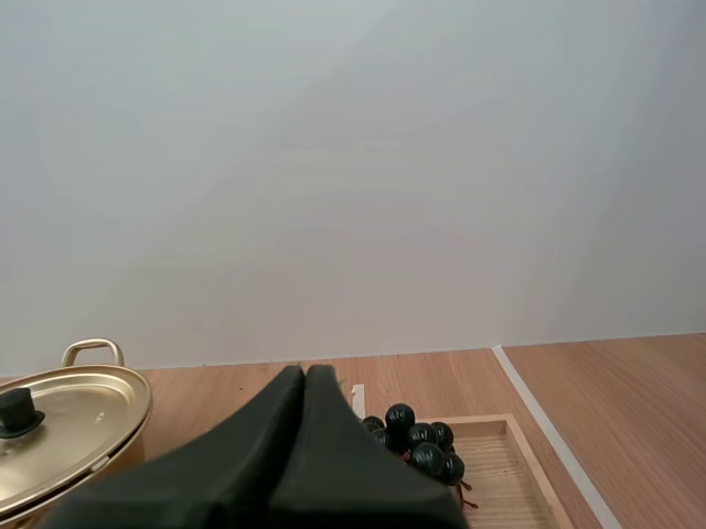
What is the true 3D distance from the point at 502,384 to the point at 661,455? Tell me briefly.
About 5.6 inches, straight-line.
Depth to the point at 469,400, please. Tell me briefly.
Looks like 16.4 inches.
Checking: how far is the point at 643,240 from my camera right now? Tell me briefly.
Somewhere near 18.4 inches.
Need the farther of the point at 661,455 and the point at 502,384 from the camera. Tell me briefly.
Looks like the point at 502,384.
